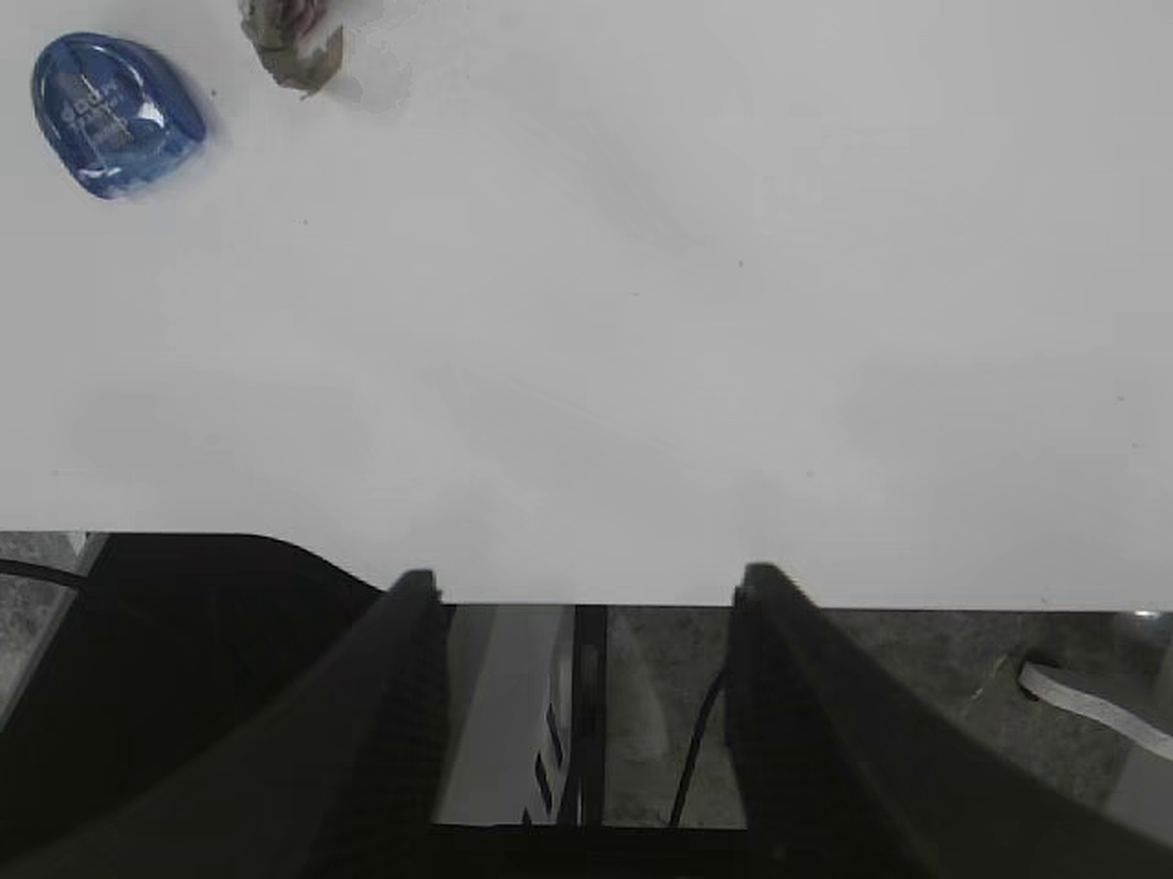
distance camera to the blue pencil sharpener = 10 inches
